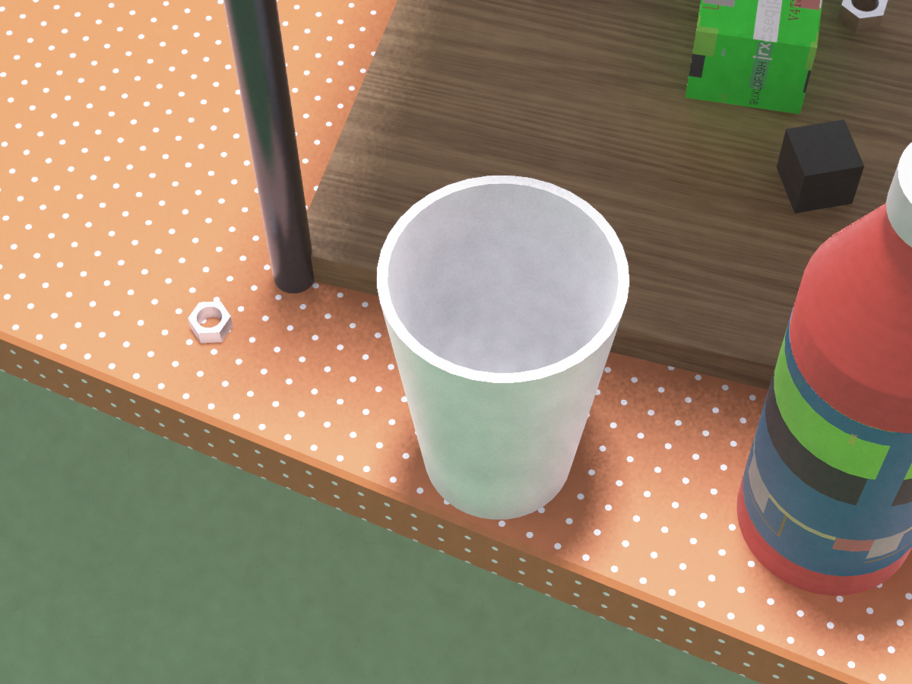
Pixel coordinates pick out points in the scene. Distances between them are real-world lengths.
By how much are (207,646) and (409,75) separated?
94.4cm

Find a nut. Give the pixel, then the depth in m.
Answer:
(209, 312), 0.572 m

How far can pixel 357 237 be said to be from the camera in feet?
1.884

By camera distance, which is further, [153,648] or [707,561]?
[153,648]

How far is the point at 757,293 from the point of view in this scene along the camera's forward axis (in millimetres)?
560

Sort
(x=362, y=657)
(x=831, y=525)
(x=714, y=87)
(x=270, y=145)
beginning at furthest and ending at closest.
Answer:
(x=362, y=657), (x=714, y=87), (x=270, y=145), (x=831, y=525)

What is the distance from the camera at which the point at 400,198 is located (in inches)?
22.96

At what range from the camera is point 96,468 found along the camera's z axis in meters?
1.555

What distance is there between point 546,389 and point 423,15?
234 mm

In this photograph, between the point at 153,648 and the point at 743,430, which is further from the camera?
the point at 153,648

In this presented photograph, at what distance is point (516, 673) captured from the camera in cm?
144.1

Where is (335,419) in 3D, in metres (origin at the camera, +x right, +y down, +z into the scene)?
(-0.041, 0.026, 0.552)

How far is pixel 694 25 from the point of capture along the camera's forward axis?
24.68 inches

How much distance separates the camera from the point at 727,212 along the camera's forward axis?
0.579 meters

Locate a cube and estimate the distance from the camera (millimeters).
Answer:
[819,166], 562 millimeters

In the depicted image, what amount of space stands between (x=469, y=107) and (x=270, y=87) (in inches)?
5.22

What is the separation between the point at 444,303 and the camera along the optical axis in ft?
1.665

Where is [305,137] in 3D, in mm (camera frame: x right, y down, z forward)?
(-57, -78, 619)

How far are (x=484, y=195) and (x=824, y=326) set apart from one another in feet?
0.365
